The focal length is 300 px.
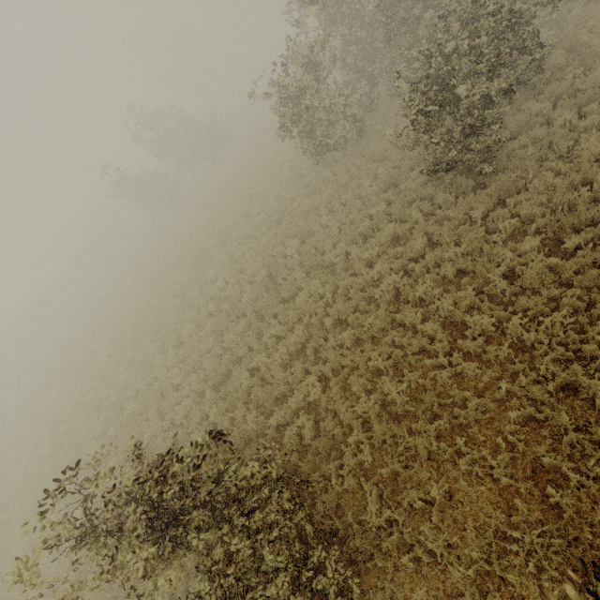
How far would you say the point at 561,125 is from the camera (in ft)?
30.2

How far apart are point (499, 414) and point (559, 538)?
196 cm

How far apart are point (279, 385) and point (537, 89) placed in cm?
1314

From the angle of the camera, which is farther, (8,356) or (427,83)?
(8,356)

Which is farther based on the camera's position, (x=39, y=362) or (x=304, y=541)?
(x=39, y=362)

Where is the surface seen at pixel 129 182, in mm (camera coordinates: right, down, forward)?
(-13737, -9498, 24219)

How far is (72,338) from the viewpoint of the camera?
21.5 meters

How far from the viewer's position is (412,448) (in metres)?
6.55

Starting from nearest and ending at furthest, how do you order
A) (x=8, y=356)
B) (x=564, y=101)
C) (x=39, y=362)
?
(x=564, y=101)
(x=39, y=362)
(x=8, y=356)

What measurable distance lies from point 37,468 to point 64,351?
8.69m

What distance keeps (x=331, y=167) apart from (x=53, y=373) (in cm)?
2242

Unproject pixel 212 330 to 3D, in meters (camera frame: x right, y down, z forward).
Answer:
(-3.82, 1.33, 13.08)

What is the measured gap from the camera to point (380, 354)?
27.0 feet

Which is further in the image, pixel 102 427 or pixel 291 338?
pixel 102 427

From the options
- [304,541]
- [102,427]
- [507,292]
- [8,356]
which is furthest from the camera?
[8,356]

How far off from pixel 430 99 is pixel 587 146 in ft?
14.1

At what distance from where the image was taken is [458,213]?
30.4ft

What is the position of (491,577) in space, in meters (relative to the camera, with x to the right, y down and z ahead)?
(3.13, 4.52, 4.90)

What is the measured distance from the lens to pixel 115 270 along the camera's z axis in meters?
25.4

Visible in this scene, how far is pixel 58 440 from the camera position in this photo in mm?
14352
